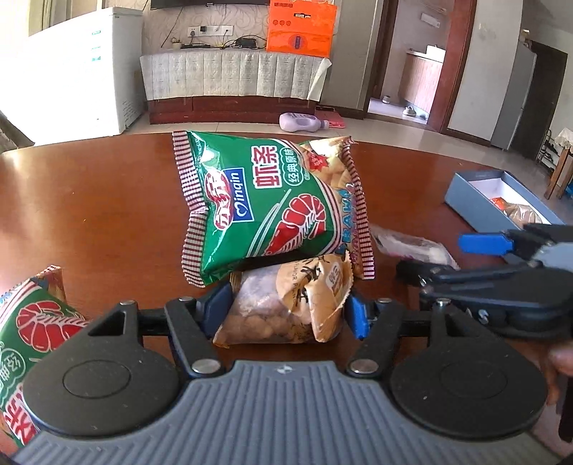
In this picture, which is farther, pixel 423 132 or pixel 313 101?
pixel 423 132

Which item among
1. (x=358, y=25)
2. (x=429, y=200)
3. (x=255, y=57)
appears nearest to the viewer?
(x=429, y=200)

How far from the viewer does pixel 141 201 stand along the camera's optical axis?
9.06 inches

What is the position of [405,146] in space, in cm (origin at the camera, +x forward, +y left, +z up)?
(174.1, -85.7, 54.6)

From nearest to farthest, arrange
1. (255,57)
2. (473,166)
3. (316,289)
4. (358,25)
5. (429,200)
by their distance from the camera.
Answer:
(316,289) < (429,200) < (473,166) < (255,57) < (358,25)

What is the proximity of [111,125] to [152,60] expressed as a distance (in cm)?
48.3

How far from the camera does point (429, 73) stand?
7.965 ft

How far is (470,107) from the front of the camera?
2.11m

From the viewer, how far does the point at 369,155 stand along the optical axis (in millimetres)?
362

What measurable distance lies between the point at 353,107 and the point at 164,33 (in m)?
1.66

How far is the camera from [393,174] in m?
0.33

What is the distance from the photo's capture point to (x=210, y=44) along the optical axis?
1.62 metres

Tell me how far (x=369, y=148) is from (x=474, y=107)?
2.76 meters

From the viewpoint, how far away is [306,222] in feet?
0.49

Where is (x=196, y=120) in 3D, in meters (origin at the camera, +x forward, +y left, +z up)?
(1.633, 0.613, 0.688)

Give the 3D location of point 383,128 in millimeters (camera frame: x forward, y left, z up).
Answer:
(1981, -778, 757)

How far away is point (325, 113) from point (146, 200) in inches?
75.32

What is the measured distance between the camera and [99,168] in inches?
10.65

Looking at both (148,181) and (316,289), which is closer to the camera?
(316,289)

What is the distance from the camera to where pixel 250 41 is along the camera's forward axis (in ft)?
5.33

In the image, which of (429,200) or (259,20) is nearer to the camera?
(429,200)

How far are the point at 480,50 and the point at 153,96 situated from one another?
2.95 m

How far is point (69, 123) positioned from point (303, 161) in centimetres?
189.4
